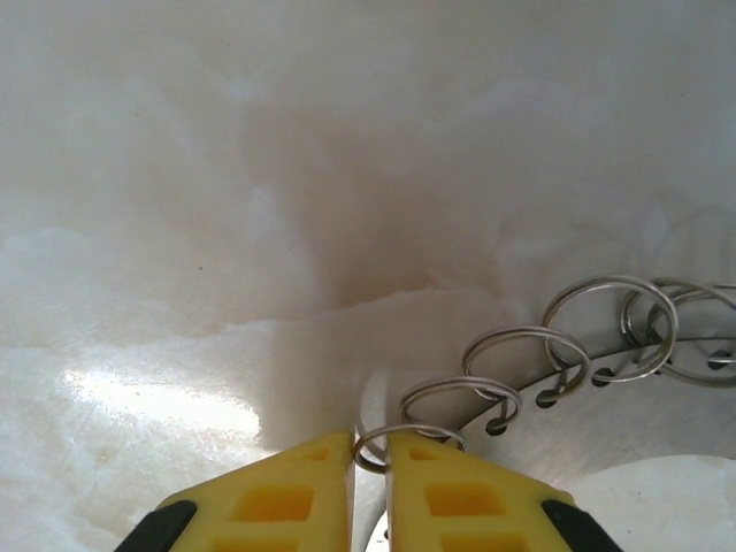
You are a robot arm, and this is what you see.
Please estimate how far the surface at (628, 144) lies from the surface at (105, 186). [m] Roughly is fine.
approximately 0.09 meters
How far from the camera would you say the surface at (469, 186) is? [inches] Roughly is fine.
approximately 3 inches
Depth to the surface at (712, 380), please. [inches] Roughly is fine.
approximately 4 inches
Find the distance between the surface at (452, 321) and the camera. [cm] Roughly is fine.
approximately 9 centimeters
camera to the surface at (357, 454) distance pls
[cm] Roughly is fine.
approximately 10 centimeters
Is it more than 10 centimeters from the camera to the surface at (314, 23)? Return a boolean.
false
